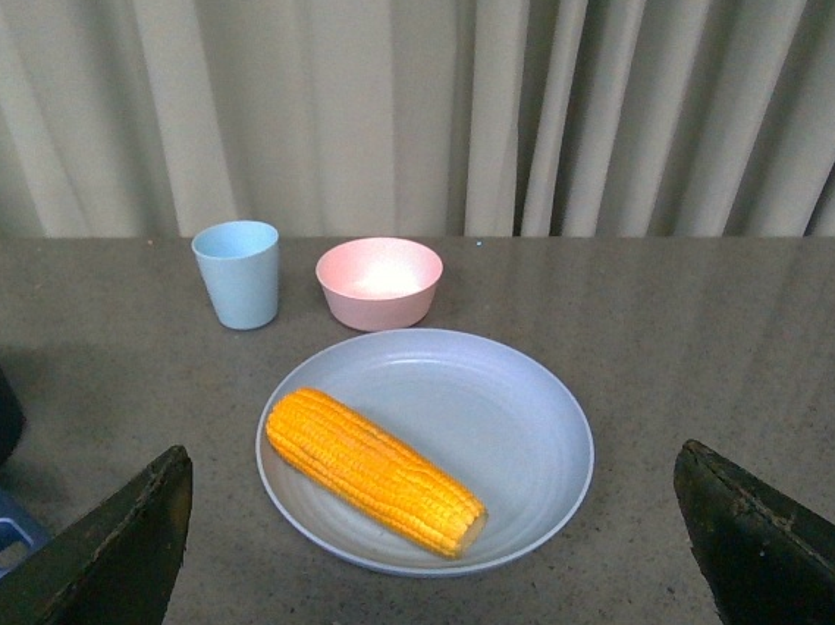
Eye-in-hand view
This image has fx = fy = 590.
Operator: Report the longest visible dimension of the cup at (251, 269). Measure in cm. Answer in JSON.
Robot: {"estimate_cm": 10.3}
Operator: wondering how long the corn is
Measure in cm. Answer in JSON.
Robot: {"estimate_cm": 15.6}
Operator: Which is further off, the bowl at (377, 280) or the corn? Answer in JSON.
Robot: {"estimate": "bowl"}
Operator: How wide must the gripper open to fit around the corn, in cm? Answer in JSON.
Robot: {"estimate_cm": 4.8}
Operator: What's the cup at (251, 269)'s width, in cm? Answer in JSON.
Robot: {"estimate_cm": 6.8}
Operator: I need the actual distance from the corn at (351, 457) to the cup at (251, 269), not the on-screen one. Measure in cm. Answer in JSON.
Robot: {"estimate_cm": 22.5}
